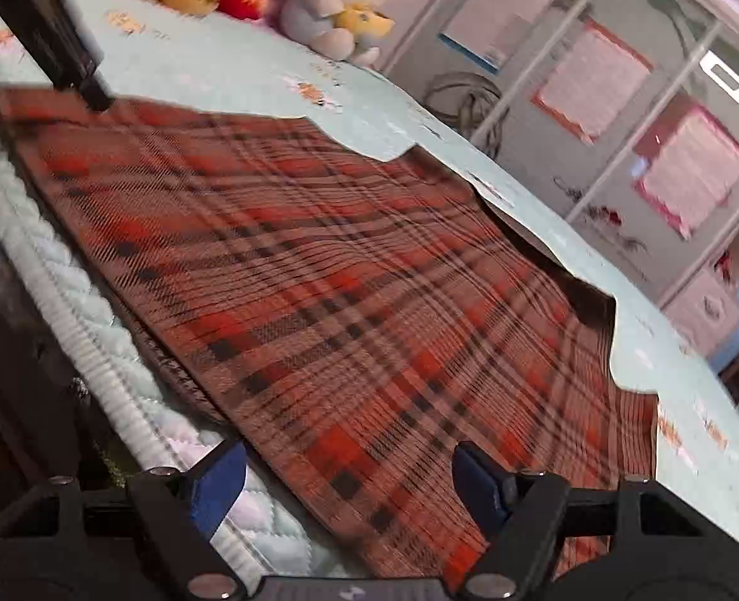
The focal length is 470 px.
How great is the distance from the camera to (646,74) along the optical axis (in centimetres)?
197.0

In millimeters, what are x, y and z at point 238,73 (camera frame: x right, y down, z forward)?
(-191, -340, 628)

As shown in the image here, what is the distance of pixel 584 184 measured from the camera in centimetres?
227.0

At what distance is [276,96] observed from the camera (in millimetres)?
641

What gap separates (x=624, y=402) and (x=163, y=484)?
1.660 feet

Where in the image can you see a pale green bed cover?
[238,68]

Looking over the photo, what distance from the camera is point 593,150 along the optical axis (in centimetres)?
220.7

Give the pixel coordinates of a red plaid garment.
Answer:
[340, 303]

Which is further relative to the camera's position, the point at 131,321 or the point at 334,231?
the point at 334,231

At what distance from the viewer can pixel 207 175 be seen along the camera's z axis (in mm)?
312

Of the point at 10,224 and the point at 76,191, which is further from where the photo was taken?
the point at 76,191

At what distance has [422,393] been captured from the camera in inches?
9.96

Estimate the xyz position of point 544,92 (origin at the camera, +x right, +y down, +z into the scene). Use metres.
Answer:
(0.938, -1.126, 2.251)

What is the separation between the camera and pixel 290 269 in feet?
0.911

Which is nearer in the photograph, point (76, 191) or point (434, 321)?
point (76, 191)

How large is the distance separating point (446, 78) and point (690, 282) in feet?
5.689

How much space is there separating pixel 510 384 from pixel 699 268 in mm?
2376

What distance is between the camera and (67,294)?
168mm
